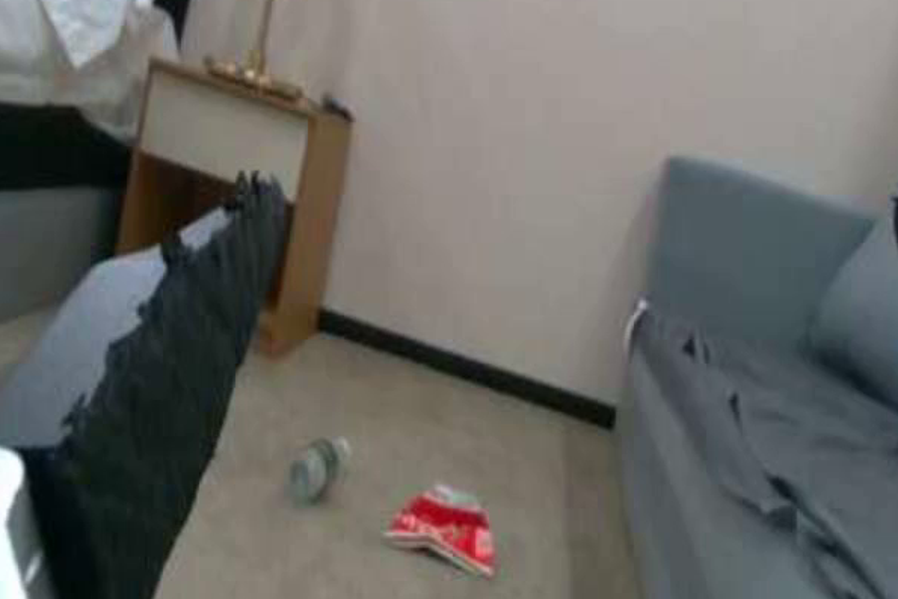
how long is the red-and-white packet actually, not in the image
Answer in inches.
~5.7 inches
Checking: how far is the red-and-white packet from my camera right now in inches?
~45.4 inches
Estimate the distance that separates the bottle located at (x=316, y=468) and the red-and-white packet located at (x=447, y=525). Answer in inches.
~8.5 inches
